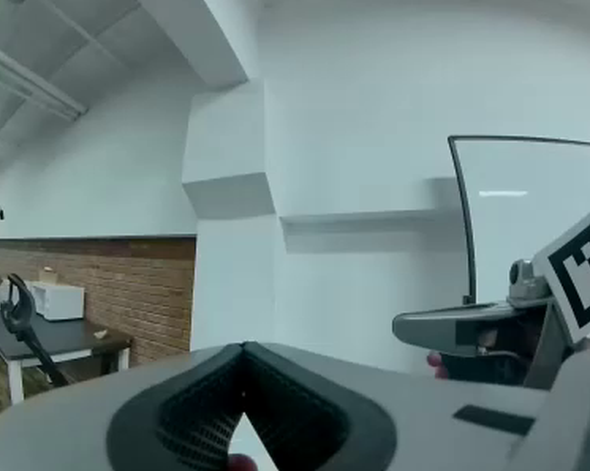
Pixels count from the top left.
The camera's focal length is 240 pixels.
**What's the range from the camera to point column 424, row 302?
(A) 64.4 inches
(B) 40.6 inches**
(B)

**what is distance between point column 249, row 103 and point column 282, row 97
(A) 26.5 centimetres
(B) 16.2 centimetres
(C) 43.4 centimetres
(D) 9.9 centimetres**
(A)

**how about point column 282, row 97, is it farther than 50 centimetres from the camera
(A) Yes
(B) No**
(A)

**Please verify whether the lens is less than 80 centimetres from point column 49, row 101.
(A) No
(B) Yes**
(A)

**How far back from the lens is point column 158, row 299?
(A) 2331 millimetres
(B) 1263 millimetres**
(B)

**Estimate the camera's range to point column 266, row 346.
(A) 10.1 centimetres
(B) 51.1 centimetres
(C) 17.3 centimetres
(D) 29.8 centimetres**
(A)

